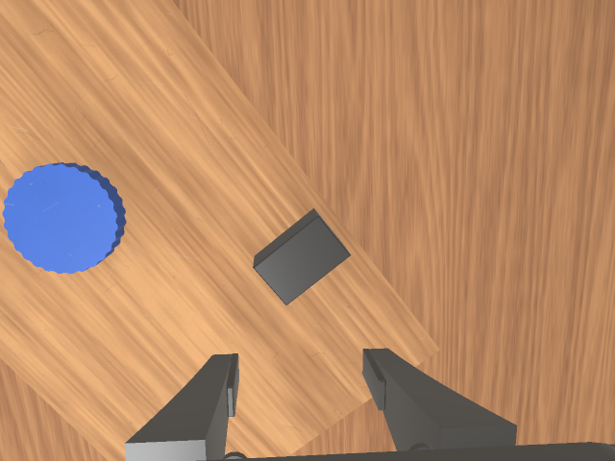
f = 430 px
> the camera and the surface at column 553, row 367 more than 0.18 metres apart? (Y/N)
Y
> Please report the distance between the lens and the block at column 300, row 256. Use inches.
9.1 inches
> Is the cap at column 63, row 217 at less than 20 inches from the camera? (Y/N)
Y
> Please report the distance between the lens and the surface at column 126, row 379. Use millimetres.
263 millimetres
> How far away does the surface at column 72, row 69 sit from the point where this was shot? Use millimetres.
223 millimetres
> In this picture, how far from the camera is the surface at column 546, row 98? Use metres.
0.251 metres
